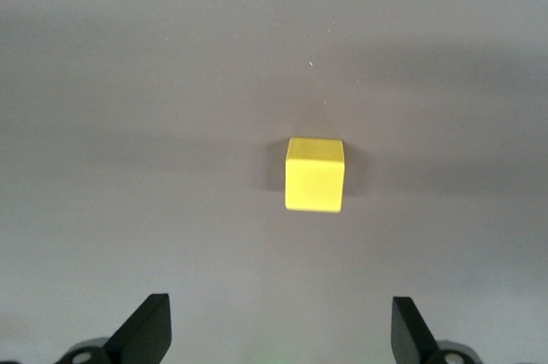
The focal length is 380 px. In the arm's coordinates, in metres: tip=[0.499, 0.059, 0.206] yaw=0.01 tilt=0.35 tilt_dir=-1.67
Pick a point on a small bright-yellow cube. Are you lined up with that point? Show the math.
Small bright-yellow cube: pixel (313, 175)
Going straight down, the gripper lands at: (303, 131)
Offset right in the picture ≈ 0.009 m
Offset up in the picture ≈ -0.019 m
Picture right, in the arm's axes = (cos(yaw), sin(yaw)) = (cos(0.01), sin(0.01)) = (1.000, 0.010)
Picture up, in the arm's axes = (-sin(yaw), cos(yaw)) = (-0.010, 1.000)
Move = offset right * picture right + offset up * picture up = 0.009 * (1.000, 0.010) + (-0.019) * (-0.010, 1.000) = (0.009, -0.019) m
New position = tip + move = (0.499, 0.059) + (0.009, -0.019) = (0.508, 0.040) m
Length of the move = sqrt(0.009^2 + (-0.019)^2) = 0.021 m
Lined up (within 0.02 m)? 0.021 >= 0.02, so no
